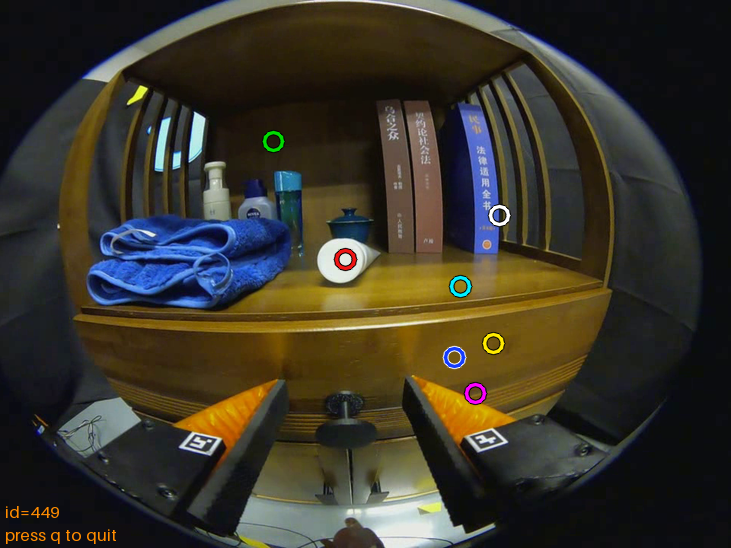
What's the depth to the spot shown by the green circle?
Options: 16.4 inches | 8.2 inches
16.4 inches
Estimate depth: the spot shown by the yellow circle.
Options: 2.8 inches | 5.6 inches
5.6 inches
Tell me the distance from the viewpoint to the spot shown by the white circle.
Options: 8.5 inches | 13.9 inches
13.9 inches
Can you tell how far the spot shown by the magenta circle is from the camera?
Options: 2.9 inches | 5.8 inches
5.8 inches
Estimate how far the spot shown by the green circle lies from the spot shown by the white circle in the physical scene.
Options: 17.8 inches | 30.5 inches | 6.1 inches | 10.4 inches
17.8 inches
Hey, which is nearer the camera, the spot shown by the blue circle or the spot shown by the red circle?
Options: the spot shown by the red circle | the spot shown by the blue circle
the spot shown by the blue circle
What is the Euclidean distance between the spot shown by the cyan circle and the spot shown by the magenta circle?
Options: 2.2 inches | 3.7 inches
3.7 inches
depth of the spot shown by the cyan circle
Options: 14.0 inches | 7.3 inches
7.3 inches
